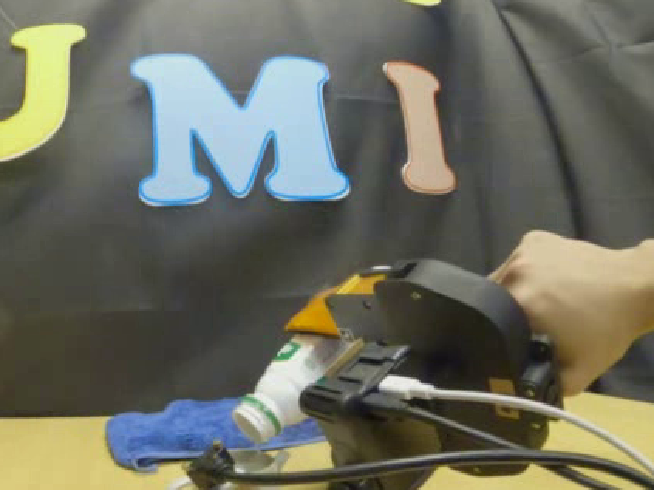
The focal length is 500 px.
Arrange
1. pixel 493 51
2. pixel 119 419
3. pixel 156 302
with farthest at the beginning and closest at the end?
pixel 493 51 > pixel 156 302 > pixel 119 419

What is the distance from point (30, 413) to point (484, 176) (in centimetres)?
103.2

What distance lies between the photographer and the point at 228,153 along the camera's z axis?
812mm

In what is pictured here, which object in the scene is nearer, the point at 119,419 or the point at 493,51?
the point at 119,419

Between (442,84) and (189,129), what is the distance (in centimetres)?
58.3

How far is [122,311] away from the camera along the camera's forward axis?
714 mm

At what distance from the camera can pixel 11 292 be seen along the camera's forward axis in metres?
0.646

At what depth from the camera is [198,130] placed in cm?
80.2

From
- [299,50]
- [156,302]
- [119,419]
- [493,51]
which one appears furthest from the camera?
[493,51]

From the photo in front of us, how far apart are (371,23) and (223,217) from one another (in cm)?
61.5

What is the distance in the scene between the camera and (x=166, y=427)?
0.567 metres

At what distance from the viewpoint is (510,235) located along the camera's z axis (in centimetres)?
102.6

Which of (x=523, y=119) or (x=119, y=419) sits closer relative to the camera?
(x=119, y=419)

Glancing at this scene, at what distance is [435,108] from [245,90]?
409 millimetres

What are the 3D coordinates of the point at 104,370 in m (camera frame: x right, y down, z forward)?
(-0.349, 0.229, 0.698)

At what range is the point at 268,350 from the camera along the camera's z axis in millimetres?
791

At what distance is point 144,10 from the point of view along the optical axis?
2.679 feet

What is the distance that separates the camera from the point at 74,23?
30.00 inches

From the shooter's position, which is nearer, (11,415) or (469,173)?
(11,415)

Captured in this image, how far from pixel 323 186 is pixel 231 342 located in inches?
13.57

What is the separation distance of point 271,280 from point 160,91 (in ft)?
1.376

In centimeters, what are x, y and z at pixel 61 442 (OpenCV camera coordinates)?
(-34.6, 30.9, 54.1)

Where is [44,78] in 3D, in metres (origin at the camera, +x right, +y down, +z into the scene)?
(-0.460, -0.355, 0.713)
